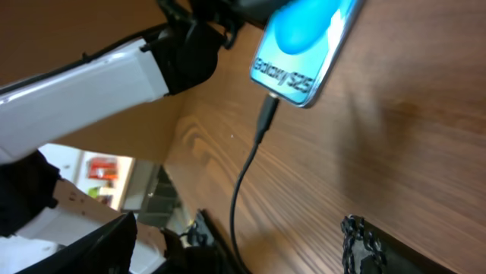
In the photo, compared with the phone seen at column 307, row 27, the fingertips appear lower.
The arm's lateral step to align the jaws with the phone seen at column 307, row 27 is 4.0 cm to the right.
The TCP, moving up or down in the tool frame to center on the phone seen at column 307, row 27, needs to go 6.9 cm up.
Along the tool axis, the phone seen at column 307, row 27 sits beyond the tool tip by 8.8 cm.
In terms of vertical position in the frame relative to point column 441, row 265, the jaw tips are further up.
